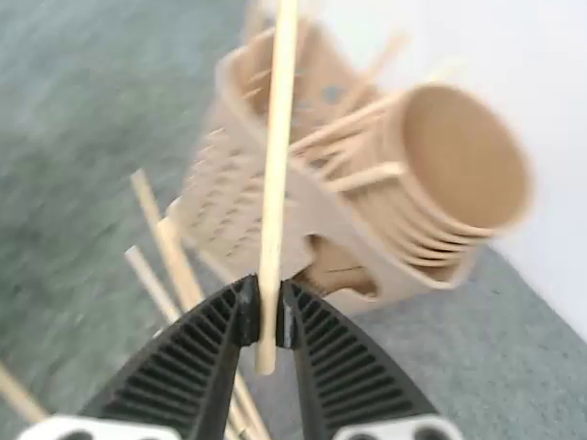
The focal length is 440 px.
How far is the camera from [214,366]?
95 mm

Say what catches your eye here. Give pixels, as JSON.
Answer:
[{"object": "beige perforated plastic basket", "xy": [218, 197]}]

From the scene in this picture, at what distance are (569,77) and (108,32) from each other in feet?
1.294

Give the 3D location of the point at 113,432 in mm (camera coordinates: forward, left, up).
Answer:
(72, 30, -35)

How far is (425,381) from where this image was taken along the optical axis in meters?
0.370

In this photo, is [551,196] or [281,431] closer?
[281,431]

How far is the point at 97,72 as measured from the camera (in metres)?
0.384

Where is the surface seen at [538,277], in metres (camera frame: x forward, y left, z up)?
(0.453, -0.249, -0.059)

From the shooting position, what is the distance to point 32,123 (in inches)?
13.32

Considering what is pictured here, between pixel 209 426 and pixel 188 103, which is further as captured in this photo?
pixel 188 103

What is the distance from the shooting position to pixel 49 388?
0.263m

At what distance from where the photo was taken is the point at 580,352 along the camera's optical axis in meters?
0.458

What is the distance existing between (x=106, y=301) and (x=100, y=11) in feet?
0.944

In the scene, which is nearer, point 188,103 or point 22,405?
point 22,405

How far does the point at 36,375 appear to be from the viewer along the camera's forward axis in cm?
26.3

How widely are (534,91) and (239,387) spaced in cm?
32.3

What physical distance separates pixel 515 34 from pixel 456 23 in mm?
51

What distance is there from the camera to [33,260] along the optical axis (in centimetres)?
29.2
